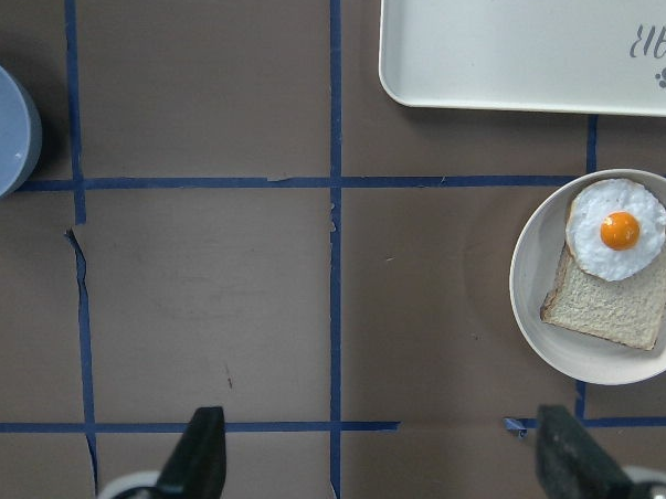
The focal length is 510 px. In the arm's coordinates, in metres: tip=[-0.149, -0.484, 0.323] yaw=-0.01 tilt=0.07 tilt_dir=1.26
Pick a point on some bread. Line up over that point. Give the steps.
Bread: pixel (622, 311)
Spot straight below the gripper: (345, 279)
Error right in the image ≈ 0.255 m
Error up in the image ≈ -0.032 m
Image right, in the arm's axes = (cos(yaw), sin(yaw)) = (cos(-0.01), sin(-0.01)) = (1.000, -0.010)
Image up, in the arm's axes = (-sin(yaw), cos(yaw)) = (0.010, 1.000)
Move = error right × image right + error up × image up = 0.255 × (1.000, -0.010) + (-0.032) × (0.010, 1.000) = (0.255, -0.035) m
Target = tip + move = (-0.149, -0.484) + (0.255, -0.035) = (0.106, -0.519) m
Distance to move = √(0.255² + (-0.035)²) = 0.257 m
Lined up before the move (within 0.02 m)? 0.257 ≥ 0.02, so no
